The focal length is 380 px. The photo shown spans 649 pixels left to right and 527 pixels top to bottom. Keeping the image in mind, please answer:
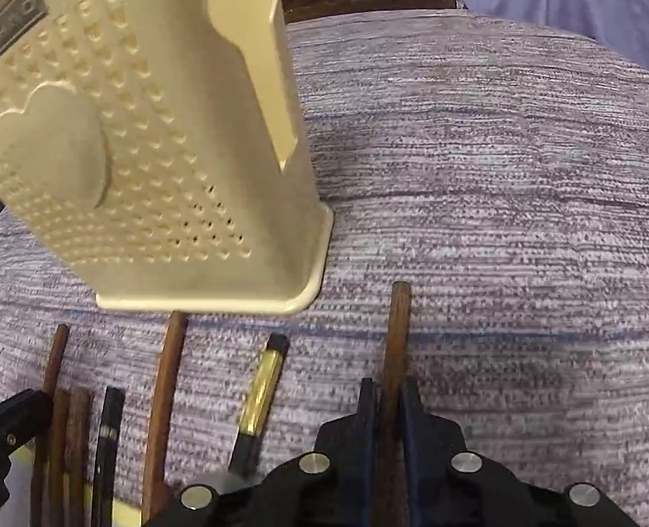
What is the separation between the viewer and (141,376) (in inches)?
6.10

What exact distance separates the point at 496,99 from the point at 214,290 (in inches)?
8.55

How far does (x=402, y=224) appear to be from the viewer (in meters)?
0.173

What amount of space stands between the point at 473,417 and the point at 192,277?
120 millimetres

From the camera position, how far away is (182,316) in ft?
0.547

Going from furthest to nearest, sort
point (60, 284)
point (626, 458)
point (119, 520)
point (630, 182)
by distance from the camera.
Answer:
point (60, 284)
point (630, 182)
point (119, 520)
point (626, 458)

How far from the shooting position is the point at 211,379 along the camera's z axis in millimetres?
146

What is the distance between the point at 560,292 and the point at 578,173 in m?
0.082

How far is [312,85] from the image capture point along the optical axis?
29.1 centimetres

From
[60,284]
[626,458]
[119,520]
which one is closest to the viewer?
[626,458]

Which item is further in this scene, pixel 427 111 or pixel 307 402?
pixel 427 111

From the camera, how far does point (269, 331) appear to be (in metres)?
0.154

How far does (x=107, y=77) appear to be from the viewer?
0.077 m

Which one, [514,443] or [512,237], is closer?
[514,443]

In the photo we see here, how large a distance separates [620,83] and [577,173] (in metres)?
0.162

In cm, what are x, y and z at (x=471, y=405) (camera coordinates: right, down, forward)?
(4.9, 4.8, 11.6)

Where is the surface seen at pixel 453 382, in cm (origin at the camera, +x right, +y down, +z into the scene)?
(4.4, 4.1, 12.3)

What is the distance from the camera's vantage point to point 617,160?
172 millimetres

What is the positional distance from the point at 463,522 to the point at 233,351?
0.116 meters

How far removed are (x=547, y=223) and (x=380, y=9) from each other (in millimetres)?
548

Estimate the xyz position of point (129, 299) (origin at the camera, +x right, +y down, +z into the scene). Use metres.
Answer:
(-0.101, 0.016, 0.179)

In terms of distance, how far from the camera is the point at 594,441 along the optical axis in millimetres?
94

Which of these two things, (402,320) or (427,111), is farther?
(427,111)
